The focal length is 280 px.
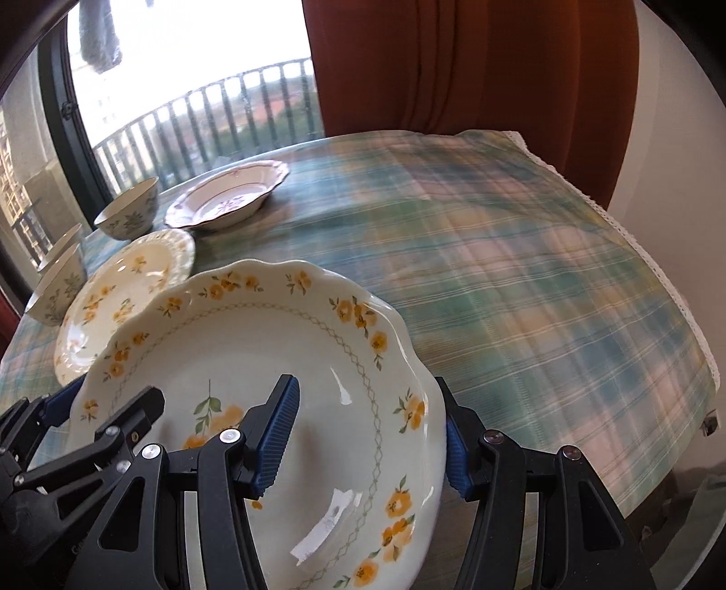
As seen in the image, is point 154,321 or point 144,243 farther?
point 144,243

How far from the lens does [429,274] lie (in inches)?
8.50

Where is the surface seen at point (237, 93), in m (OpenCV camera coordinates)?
(-0.837, -1.475, 1.331)

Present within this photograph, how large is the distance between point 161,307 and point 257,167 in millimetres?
290

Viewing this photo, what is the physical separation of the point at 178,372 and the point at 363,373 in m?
0.11

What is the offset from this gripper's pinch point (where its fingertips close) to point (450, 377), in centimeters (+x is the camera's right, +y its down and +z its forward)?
(5.3, 0.3, 3.0)

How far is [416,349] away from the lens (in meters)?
0.17

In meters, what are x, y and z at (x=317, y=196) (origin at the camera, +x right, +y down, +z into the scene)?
(-0.052, -0.138, 0.315)

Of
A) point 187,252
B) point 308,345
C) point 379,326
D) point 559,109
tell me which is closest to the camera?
point 379,326

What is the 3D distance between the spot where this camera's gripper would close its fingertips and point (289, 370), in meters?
0.04

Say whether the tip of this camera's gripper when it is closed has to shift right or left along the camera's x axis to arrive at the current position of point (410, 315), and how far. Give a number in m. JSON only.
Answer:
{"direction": "right", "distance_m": 0.033}

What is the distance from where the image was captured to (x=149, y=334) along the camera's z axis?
0.469 ft

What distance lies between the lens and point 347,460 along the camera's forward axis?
101 millimetres

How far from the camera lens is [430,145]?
16.45 inches

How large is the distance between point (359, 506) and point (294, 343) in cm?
8.5

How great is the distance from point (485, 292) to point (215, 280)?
0.625ft

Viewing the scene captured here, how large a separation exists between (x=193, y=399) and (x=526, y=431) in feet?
0.62

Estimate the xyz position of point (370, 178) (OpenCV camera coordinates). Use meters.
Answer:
(0.013, -0.174, 0.338)

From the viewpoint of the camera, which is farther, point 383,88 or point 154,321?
point 383,88

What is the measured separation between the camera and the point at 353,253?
0.783ft

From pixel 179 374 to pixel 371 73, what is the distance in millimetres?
509

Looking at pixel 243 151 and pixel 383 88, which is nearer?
pixel 383 88

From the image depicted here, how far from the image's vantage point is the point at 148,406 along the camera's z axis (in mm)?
104

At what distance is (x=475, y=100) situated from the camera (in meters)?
0.38

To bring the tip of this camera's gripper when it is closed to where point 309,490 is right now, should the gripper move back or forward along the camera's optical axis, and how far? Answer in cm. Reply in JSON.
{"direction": "back", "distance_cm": 3.1}

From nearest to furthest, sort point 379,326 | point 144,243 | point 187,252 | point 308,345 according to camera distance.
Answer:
point 379,326 < point 308,345 < point 187,252 < point 144,243

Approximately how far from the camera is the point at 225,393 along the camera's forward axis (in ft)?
0.43
